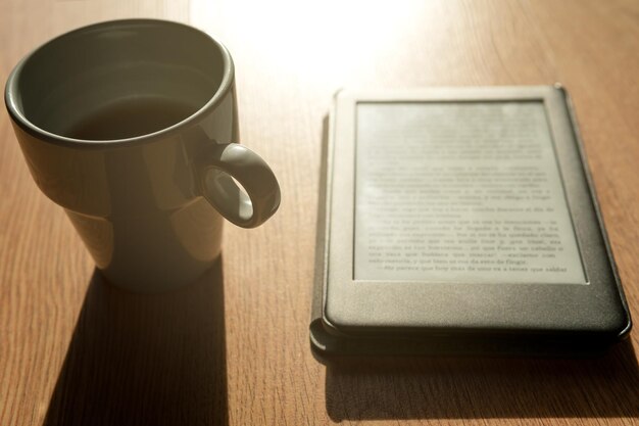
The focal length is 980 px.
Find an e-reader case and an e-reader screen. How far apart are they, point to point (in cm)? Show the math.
E-reader case: at (460, 299), depth: about 38.4 cm
E-reader screen: at (459, 194), depth: about 42.7 cm
Difference across the image: about 4.2 cm
Depth difference = 42.7 - 38.4 = 4.3 cm
Total distance = sqrt(difference across the image^2 + depth difference^2) = sqrt(4.2^2 + 4.3^2) = 6.0 cm
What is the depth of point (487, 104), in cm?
47.1
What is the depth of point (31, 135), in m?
0.344
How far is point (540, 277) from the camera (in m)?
0.391
